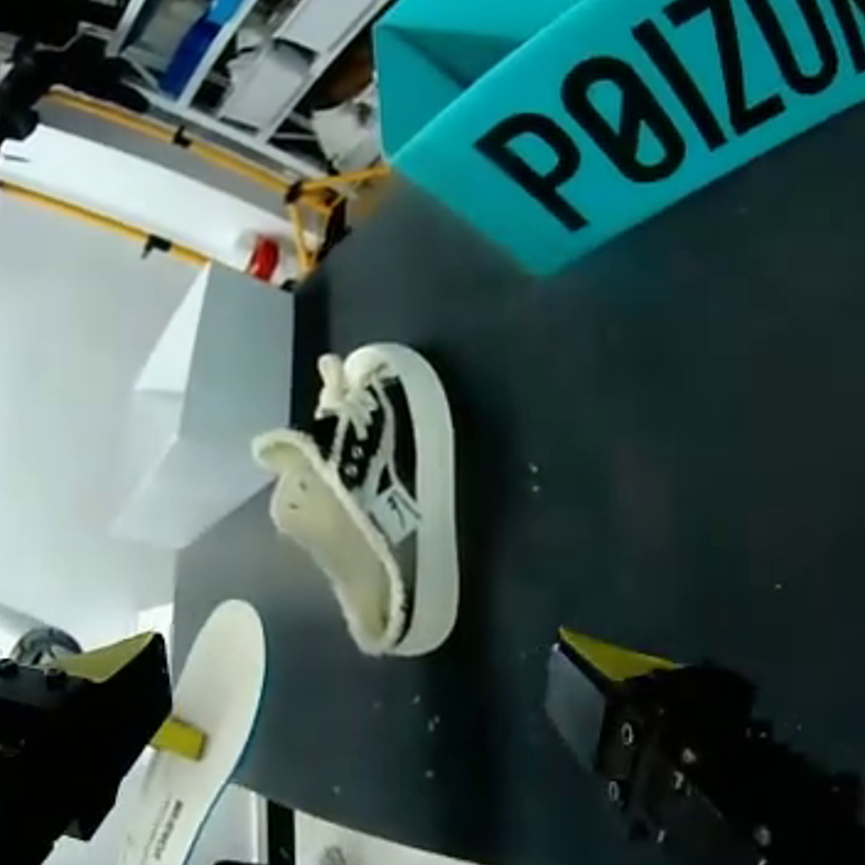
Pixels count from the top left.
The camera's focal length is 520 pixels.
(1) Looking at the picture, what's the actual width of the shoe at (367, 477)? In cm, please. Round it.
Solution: 14
